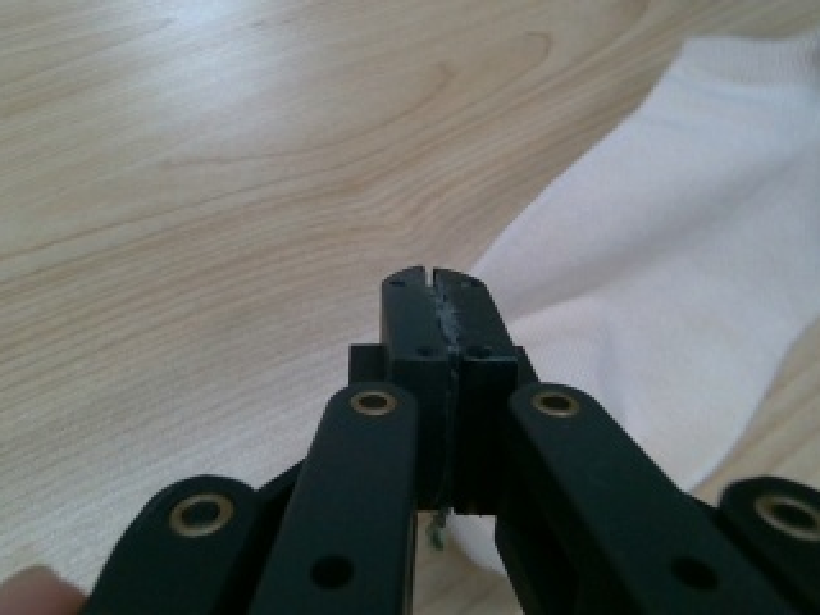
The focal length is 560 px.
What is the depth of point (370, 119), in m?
0.174
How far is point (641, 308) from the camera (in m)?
0.152
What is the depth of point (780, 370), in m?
0.148
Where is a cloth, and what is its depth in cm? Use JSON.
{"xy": [667, 267], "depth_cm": 15.9}
